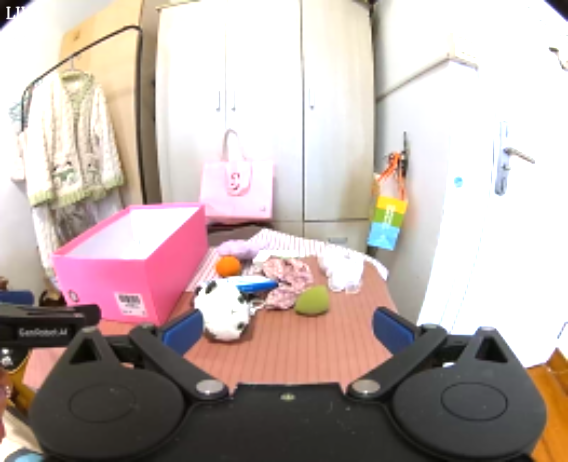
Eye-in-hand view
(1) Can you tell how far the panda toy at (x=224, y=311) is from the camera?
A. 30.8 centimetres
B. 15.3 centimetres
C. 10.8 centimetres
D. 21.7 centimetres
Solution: A.
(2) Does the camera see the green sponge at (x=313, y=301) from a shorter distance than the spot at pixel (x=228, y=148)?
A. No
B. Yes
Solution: B.
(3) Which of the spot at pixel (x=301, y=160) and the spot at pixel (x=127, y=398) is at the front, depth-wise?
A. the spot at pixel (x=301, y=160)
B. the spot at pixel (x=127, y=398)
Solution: B.
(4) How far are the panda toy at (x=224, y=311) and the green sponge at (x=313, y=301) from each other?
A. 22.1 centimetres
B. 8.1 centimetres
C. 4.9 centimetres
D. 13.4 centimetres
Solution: D.
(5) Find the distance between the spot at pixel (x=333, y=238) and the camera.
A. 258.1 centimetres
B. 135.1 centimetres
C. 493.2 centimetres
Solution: B.
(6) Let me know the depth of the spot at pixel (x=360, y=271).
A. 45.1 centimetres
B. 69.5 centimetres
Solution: A.
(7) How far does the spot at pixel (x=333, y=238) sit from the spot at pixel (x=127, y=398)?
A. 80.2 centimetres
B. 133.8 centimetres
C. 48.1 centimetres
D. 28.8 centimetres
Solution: B.
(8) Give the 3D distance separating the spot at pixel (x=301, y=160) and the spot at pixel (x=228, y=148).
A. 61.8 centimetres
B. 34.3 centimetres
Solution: B.
